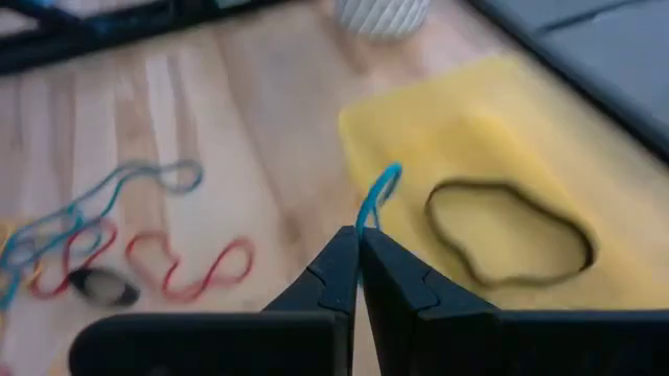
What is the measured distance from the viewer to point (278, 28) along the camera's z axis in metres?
0.479

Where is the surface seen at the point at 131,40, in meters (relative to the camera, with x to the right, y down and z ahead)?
(-0.282, -0.205, 0.473)

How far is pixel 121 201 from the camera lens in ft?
1.076

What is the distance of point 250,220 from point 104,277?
12.4cm

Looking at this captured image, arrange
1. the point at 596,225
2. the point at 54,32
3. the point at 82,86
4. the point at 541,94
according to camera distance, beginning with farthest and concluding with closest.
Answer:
1. the point at 54,32
2. the point at 82,86
3. the point at 541,94
4. the point at 596,225

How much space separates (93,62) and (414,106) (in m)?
0.434

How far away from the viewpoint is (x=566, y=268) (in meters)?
0.271

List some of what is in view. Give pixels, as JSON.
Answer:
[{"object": "blue rubber band", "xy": [377, 194]}]

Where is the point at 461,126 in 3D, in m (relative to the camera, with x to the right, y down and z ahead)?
(0.137, -0.063, 0.360)

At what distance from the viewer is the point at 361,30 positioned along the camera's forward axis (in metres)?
0.444

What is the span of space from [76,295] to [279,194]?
7.34 inches

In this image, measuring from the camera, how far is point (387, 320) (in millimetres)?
78

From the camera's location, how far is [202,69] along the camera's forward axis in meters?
0.436

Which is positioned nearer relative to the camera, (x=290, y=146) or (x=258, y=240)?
(x=258, y=240)

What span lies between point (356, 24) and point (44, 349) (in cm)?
45.6

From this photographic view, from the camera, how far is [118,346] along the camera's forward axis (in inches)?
1.35

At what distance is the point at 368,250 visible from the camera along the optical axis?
91 mm

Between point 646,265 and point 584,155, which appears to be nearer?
point 646,265
